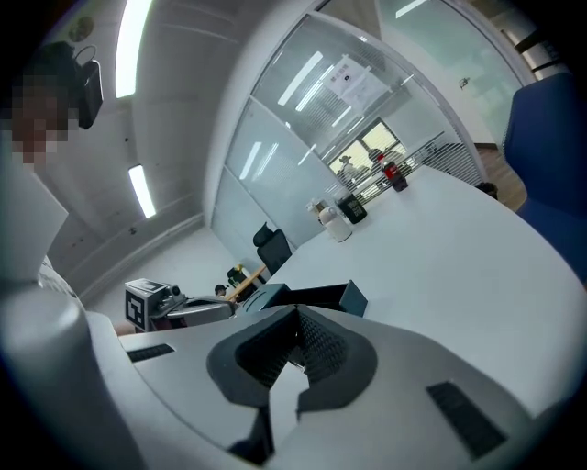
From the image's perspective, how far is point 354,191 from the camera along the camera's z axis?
1191mm

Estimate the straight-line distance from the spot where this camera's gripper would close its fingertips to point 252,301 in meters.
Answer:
0.348

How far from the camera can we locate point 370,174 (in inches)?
41.03

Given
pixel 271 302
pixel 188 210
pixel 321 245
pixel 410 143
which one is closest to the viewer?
pixel 271 302

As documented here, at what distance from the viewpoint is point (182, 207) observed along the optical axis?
3009 millimetres

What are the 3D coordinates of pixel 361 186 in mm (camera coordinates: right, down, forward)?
(587, -439, 1132)

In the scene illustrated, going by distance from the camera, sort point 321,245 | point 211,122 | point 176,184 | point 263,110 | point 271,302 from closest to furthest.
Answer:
point 271,302, point 321,245, point 263,110, point 211,122, point 176,184

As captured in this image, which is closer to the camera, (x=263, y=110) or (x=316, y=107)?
(x=316, y=107)

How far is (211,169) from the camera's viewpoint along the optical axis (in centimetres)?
211.5

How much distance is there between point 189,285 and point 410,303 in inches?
154.55

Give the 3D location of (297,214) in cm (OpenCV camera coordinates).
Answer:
(1.9, -26.1, 165.2)

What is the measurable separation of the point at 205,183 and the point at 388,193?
10.070 feet

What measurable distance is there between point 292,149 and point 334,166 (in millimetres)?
467

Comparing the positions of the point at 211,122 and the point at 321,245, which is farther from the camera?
the point at 211,122

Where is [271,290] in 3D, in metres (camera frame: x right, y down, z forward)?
(-0.068, 0.149, 0.361)

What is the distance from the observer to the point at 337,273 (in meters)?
0.331

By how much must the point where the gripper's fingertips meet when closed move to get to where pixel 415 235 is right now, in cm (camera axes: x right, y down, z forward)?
(22.9, -5.4, 10.6)

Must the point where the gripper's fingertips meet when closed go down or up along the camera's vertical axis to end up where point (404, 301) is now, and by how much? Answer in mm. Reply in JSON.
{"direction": "down", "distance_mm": 28}

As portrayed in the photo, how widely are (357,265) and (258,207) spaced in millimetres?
1880

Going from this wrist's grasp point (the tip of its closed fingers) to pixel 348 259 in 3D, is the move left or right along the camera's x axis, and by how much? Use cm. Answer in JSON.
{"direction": "right", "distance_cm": 14.6}

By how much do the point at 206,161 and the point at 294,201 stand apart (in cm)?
192.1

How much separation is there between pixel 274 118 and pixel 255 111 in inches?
12.09

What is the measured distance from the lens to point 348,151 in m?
1.033

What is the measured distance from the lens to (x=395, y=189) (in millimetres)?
458

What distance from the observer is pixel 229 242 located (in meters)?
3.221

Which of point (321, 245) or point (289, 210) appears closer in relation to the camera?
point (321, 245)

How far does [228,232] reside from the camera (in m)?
2.955
